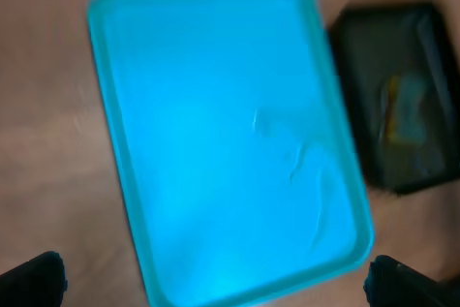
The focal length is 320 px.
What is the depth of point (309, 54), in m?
0.443
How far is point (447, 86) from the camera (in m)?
0.478
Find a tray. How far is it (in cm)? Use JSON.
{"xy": [239, 172], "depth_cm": 39.9}
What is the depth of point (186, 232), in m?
0.375
